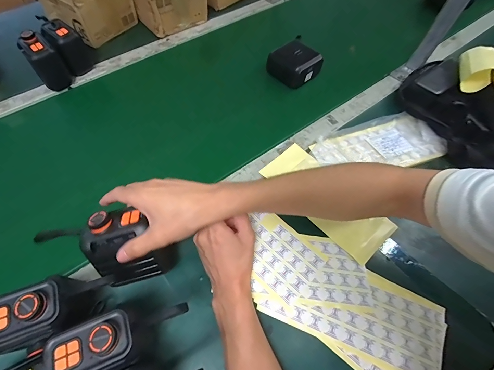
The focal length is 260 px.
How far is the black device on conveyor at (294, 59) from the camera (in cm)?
57.8
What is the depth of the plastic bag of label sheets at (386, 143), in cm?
47.2
